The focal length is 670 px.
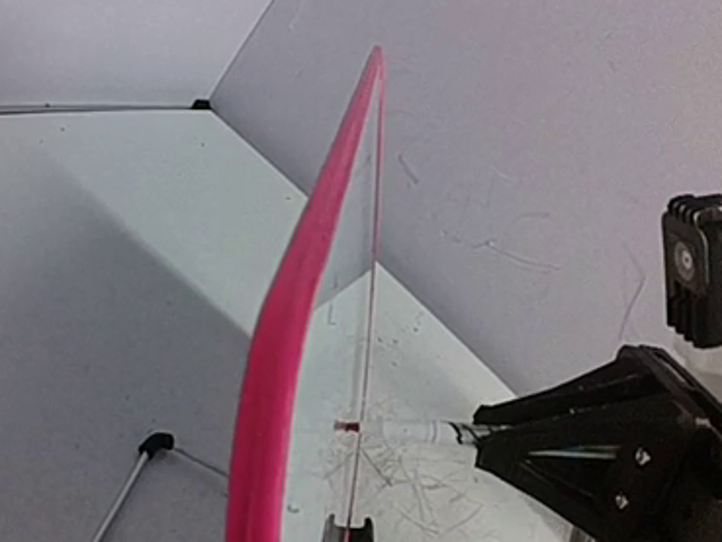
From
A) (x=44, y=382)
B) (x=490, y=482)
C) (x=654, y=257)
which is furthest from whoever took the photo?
(x=654, y=257)

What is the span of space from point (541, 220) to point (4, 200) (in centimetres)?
60.6

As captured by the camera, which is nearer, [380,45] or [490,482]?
[490,482]

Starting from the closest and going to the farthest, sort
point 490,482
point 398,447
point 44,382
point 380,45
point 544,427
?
1. point 544,427
2. point 44,382
3. point 398,447
4. point 490,482
5. point 380,45

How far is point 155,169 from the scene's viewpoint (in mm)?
696

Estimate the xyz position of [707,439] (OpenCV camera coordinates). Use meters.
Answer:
(0.139, 0.065, 0.236)

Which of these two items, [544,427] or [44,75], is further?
[44,75]

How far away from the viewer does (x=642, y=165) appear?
75.2cm

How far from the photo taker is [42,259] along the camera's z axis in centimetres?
47.5

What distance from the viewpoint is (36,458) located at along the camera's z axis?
13.53 inches

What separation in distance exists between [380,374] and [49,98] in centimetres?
47.4

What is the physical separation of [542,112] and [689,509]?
62.9 centimetres

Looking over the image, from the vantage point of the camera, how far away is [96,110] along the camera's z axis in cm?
74.7

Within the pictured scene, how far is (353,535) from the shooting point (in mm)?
442

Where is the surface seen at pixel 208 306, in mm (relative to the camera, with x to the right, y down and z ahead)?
(-133, 31, 569)

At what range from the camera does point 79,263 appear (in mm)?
501

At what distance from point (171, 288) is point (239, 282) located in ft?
0.293

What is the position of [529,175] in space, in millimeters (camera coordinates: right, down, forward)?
(210, -117, 806)

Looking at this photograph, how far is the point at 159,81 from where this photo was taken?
2.719 ft

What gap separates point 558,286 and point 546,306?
0.029m

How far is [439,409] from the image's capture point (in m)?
0.674

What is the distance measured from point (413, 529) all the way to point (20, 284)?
359 mm
